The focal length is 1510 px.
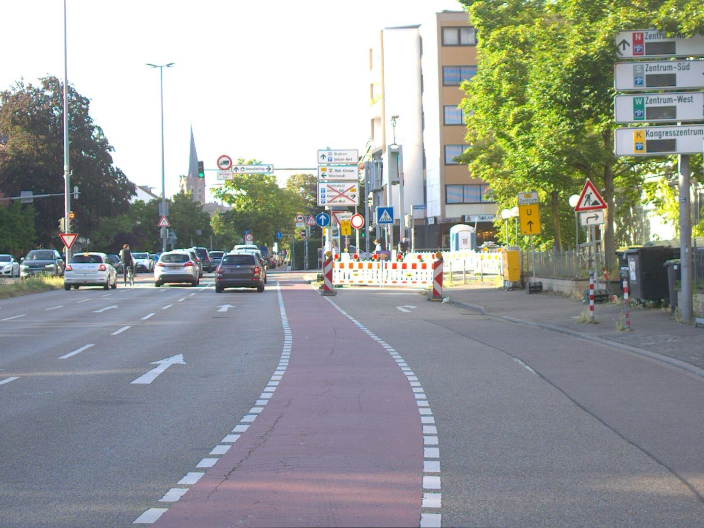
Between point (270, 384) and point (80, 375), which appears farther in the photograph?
point (80, 375)

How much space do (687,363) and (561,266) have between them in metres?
26.2

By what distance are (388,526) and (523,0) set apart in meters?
33.9

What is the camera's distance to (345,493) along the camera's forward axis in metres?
9.40

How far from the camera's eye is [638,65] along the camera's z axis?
26551mm

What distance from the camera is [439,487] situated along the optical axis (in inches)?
380

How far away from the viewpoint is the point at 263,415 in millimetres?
13698

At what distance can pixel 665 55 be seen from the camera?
2648 cm

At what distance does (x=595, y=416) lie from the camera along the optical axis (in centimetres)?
1386

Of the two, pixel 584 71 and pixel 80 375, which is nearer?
pixel 80 375

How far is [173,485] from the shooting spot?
9689 millimetres

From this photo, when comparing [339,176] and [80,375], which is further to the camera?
[339,176]

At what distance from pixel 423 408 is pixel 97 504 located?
5.84 metres

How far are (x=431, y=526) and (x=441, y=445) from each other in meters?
3.43

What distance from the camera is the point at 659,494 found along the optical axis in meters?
9.50

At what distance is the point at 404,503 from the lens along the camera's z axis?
29.6 feet

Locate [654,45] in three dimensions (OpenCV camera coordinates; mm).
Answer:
(5331, -3823, 26514)

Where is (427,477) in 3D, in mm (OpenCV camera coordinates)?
(503, 1410, 10032)

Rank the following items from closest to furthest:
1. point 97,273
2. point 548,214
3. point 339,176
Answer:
point 548,214
point 97,273
point 339,176

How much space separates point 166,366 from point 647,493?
10538 millimetres

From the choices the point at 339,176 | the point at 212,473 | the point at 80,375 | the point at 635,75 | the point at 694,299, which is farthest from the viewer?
the point at 339,176

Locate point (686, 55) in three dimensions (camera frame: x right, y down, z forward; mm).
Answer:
(5871, -3645, 26428)

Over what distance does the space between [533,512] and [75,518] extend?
264 centimetres
